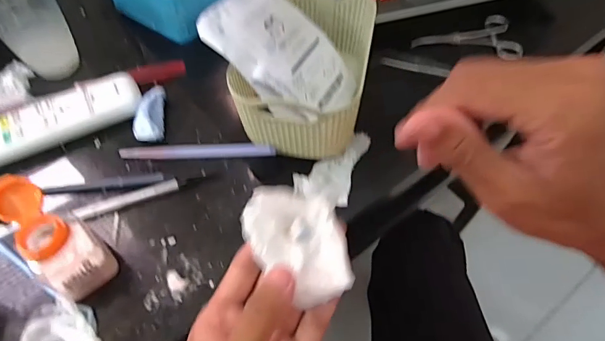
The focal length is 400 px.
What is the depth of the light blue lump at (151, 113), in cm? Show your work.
Edge pixels: (154, 85), (151, 142)
Physical span ≈ 5.4 cm
Apparent span = √((154 − 151)² + (142 − 85)²) = 57 px
Distance from the camera = focal length × physical span / apparent span = 400 × 5.4 / 57 = 37.9 cm
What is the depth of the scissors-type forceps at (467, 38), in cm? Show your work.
Edge pixels: (412, 40), (523, 54)
Physical span ≈ 13.2 cm
Apparent span = √((523 − 412)² + (54 − 40)²) = 112 px
Distance from the camera = focal length × physical span / apparent span = 400 × 13.2 / 112 = 47.1 cm
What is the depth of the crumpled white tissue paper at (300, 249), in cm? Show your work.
Edge pixels: (269, 186), (324, 303)
Physical span ≈ 7.4 cm
Apparent span = √((324 − 269)² + (303 − 186)²) = 129 px
Distance from the camera = focal length × physical span / apparent span = 400 × 7.4 / 129 = 22.9 cm
